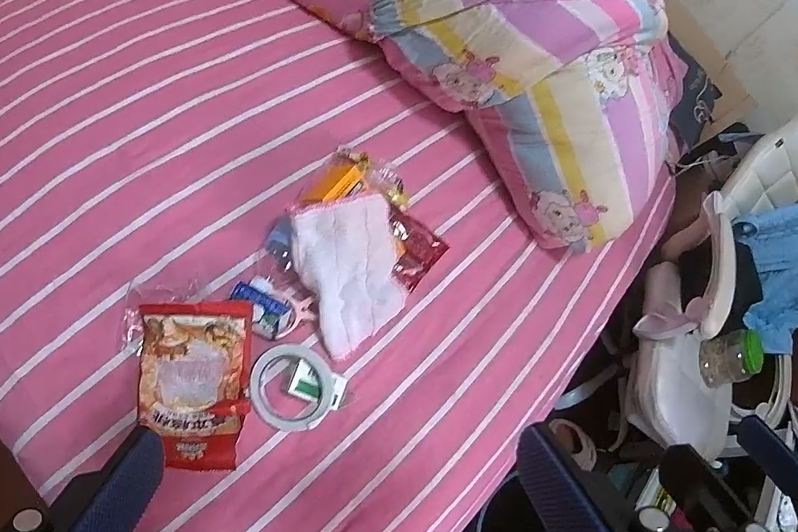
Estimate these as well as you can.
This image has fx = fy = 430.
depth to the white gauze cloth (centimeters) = 51.2
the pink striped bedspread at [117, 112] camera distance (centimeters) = 53.4
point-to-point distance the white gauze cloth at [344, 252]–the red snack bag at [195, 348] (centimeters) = 20.6
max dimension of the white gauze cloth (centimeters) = 18.2
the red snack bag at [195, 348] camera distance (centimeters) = 47.2
